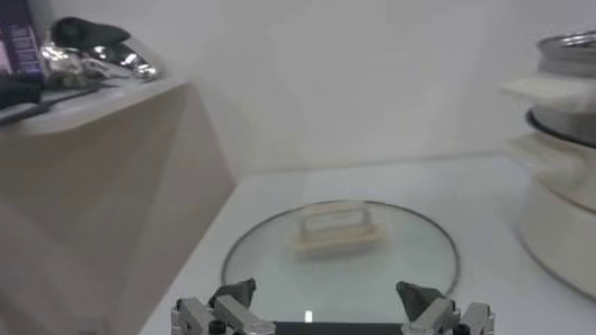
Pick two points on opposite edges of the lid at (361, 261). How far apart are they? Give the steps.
Actual size ≈ 28.1 cm
Edge pixels: (224, 261), (459, 261)
Size in the image = 459 − 224 = 235 px
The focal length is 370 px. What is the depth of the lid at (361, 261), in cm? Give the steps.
Distance from the camera = focal length × actual size ÷ size in the image = 370 × 28.1 ÷ 235 = 44.2 cm
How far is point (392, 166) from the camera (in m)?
0.70
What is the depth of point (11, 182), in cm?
79.4
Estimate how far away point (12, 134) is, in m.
0.38
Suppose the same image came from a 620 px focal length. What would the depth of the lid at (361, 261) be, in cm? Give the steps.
Distance from the camera = focal length × actual size ÷ size in the image = 620 × 28.1 ÷ 235 = 74.1 cm
